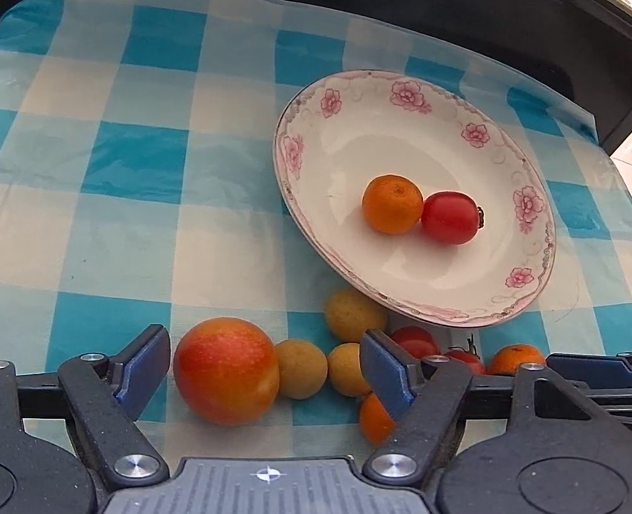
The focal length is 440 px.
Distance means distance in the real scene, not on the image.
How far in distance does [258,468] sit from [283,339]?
0.476 feet

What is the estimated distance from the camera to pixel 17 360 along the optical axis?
157mm

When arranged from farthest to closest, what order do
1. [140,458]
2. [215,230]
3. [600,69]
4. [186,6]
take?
[600,69]
[186,6]
[215,230]
[140,458]

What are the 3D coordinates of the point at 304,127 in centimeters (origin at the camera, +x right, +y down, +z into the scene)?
(-0.6, -7.6, 24.8)

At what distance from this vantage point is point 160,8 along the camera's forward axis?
27.0 cm

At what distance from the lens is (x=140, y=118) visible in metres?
0.244

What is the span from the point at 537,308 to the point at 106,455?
26.9 cm

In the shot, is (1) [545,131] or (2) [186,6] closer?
(2) [186,6]

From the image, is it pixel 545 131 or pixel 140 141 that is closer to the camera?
pixel 140 141

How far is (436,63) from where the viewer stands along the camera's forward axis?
0.339 meters

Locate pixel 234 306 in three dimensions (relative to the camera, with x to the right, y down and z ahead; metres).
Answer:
(-0.039, 0.024, 0.207)

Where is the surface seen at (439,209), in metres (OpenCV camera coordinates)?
(0.070, -0.026, 0.238)

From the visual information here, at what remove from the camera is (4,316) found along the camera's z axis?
0.535 feet

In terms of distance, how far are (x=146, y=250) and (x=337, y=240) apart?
0.323ft

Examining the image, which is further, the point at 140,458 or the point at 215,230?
the point at 215,230

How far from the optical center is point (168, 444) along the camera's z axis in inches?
6.52

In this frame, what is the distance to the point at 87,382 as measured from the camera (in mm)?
82

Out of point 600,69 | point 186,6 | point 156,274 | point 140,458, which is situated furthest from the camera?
point 600,69

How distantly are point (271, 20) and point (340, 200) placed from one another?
0.162 meters

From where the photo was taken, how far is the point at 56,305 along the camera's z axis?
176 millimetres

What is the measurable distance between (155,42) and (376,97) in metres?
0.166

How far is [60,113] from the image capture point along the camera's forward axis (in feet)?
0.736

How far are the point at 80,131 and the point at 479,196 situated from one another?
0.261m
